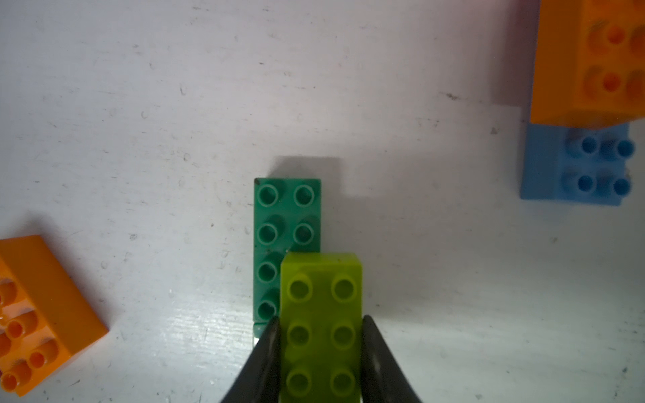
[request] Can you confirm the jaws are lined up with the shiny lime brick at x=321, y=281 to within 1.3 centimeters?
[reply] No.
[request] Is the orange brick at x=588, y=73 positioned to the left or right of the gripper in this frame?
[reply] right
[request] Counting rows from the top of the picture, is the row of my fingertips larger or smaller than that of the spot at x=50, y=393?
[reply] Smaller.
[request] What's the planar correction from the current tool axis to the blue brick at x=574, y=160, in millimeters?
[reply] right 108; up 59
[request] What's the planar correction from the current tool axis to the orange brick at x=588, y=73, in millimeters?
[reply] right 97; up 89
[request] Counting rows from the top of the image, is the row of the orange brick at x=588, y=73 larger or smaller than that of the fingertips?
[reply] Smaller.
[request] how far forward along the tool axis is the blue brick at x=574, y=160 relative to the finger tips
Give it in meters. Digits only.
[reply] 0.03
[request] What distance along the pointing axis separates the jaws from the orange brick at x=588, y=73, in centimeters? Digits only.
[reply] 3
